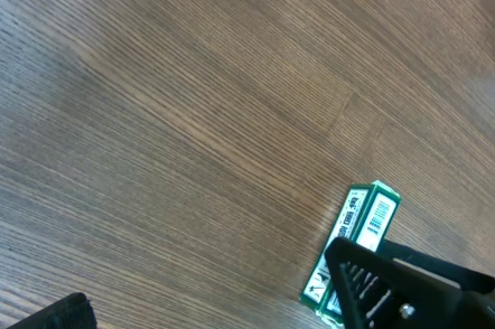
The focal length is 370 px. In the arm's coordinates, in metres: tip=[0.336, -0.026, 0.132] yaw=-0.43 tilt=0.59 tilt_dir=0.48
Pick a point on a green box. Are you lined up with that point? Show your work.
Green box: at (371, 204)
Where the gripper would land: (186, 236)
Gap right in the picture ≈ 0.116 m
Gap up in the picture ≈ 0.021 m
Picture right, in the arm's axes = (cos(yaw), sin(yaw)) = (cos(-0.43), sin(-0.43)) = (0.909, -0.417)
Picture up, in the arm's axes = (-sin(yaw), cos(yaw)) = (0.417, 0.909)
Move = gap right * picture right + gap up * picture up = 0.116 * (0.909, -0.417) + 0.021 * (0.417, 0.909) = (0.114, -0.029) m
Goal = tip + move = (0.336, -0.026) + (0.114, -0.029) = (0.450, -0.055) m
Length of the move = sqrt(0.114^2 + (-0.029)^2) = 0.118 m
Lined up (within 0.02 m)? 0.118 >= 0.02, so no
